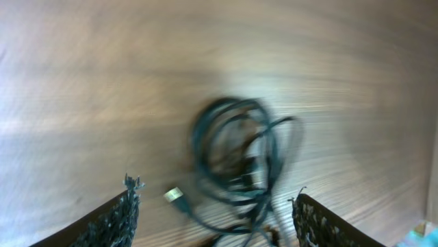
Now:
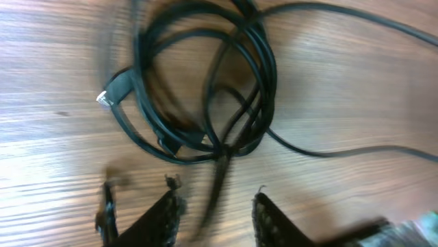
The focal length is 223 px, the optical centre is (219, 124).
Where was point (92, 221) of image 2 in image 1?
out of view
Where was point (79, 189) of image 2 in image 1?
out of view
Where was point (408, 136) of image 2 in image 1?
[355, 165]
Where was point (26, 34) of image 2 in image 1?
[55, 149]
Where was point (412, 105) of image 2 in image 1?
[347, 140]
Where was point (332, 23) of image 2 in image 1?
[264, 98]
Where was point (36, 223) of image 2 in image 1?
out of view
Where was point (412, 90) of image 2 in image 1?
[342, 129]
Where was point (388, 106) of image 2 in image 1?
[328, 145]
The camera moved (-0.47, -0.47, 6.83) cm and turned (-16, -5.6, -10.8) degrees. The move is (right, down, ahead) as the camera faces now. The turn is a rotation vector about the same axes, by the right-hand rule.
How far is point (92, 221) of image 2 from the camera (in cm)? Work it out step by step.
Same point in image 1: out of view, so can't triangulate
Estimated depth ~ 20.4 cm
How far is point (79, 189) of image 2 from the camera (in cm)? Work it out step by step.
Same point in image 1: out of view, so can't triangulate
Estimated depth ~ 18.6 cm
